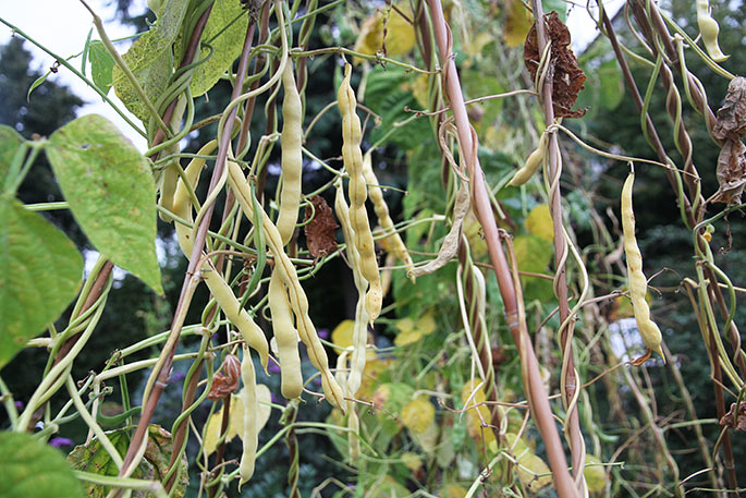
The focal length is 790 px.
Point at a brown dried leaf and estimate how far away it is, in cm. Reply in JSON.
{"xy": [558, 67], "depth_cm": 49.0}
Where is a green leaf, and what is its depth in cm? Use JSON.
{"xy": [108, 193], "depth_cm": 34.5}
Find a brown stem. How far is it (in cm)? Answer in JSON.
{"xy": [562, 257], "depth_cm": 43.3}
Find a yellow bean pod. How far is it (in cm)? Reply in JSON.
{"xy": [358, 194], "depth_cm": 50.7}
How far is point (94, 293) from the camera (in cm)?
42.4
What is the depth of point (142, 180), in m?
0.35
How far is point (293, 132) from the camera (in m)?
0.48
